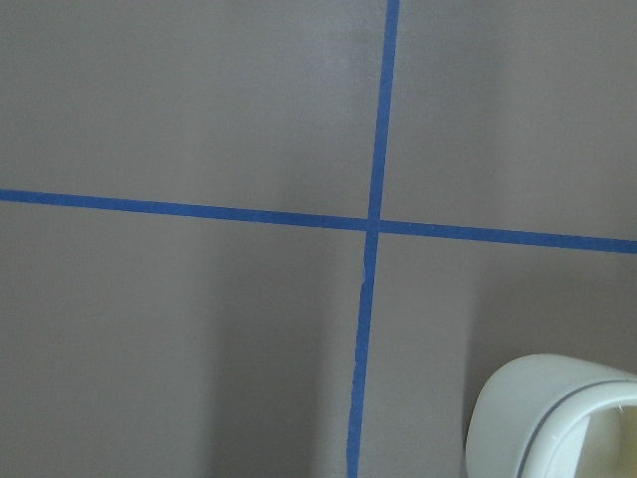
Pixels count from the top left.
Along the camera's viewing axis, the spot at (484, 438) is 0.296 m out.
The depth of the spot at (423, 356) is 0.357 m.
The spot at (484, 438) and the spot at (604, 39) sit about 0.318 m from each other.
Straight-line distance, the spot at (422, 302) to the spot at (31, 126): 0.369 m.
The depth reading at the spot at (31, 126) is 0.405 m.
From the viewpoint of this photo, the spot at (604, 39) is 0.364 m away.
